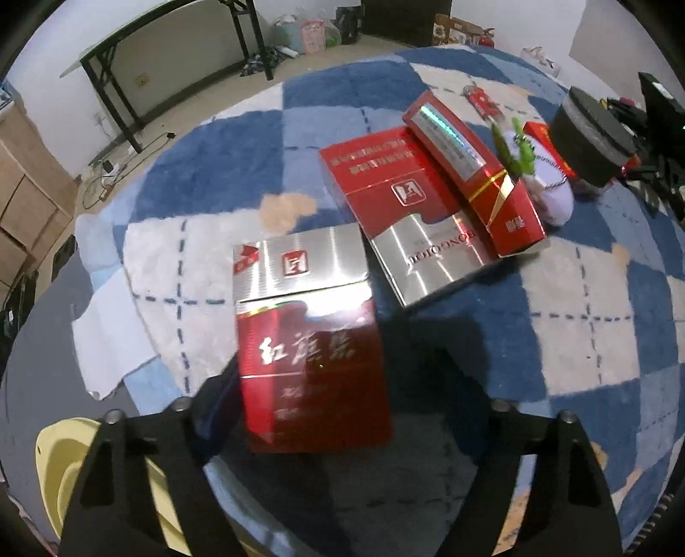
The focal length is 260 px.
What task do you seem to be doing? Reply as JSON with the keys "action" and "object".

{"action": "reaching to grasp", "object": "red and silver box"}

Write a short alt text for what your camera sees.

A gripper reaches toward red and silver boxes lying on a blue and white checkered cloth.

Now determine: the long red carton at <471, 171> or the surface at <245, 85>, which is farther from the camera?

the surface at <245, 85>

How distant is the red-and-silver cigarette pack at <308, 338> from the green charm at <526, 155>?

4.9 inches

Now determine: the red-and-silver cigarette pack at <308, 338> or the surface at <148, 225>, which is farther from the camera?

the surface at <148, 225>

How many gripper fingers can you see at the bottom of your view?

Two gripper fingers are visible.

Which is nearest the camera out of the green charm at <526, 155> and the surface at <361, 109>?

the green charm at <526, 155>

